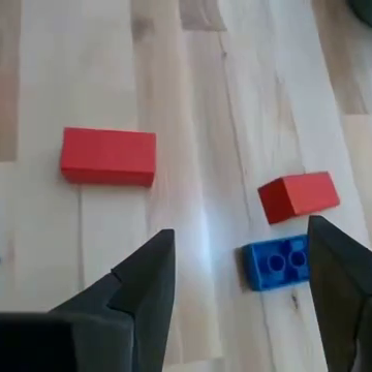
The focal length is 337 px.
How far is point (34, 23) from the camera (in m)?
0.267
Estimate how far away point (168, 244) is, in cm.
9.2
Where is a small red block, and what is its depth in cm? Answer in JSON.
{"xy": [297, 196], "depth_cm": 24.2}
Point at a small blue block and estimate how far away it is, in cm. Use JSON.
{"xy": [276, 262], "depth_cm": 22.8}
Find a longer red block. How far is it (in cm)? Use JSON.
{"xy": [109, 156], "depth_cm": 21.6}
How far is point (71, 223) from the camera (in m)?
0.229
